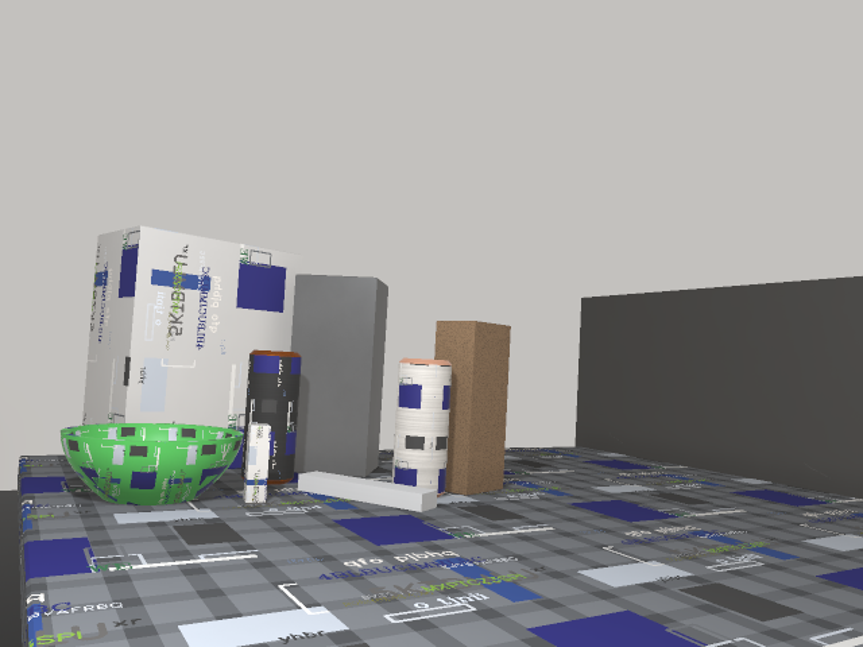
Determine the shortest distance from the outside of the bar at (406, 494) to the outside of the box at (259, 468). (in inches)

2.2

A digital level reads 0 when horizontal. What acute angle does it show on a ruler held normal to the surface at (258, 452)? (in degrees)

0

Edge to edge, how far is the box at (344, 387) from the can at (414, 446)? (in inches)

3.0

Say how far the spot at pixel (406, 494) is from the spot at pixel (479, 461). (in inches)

4.7

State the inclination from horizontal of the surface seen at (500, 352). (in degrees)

90

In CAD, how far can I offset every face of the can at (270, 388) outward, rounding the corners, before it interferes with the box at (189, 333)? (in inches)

2.2

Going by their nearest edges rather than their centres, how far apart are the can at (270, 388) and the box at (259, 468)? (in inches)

2.7

